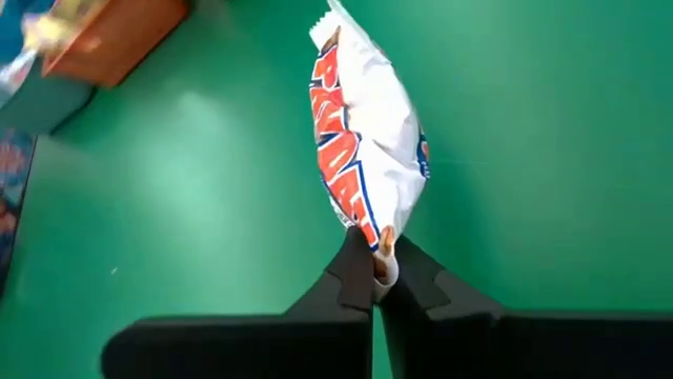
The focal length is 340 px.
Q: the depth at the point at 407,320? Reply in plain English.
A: The depth at the point at 407,320 is 6.8 centimeters.
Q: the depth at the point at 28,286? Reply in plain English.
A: The depth at the point at 28,286 is 35.6 centimeters.
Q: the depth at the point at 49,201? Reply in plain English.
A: The depth at the point at 49,201 is 38.7 centimeters.
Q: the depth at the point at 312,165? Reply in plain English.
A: The depth at the point at 312,165 is 19.2 centimeters.
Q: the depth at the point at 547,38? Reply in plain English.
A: The depth at the point at 547,38 is 14.2 centimeters.
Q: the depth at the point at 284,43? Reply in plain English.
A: The depth at the point at 284,43 is 23.5 centimeters.
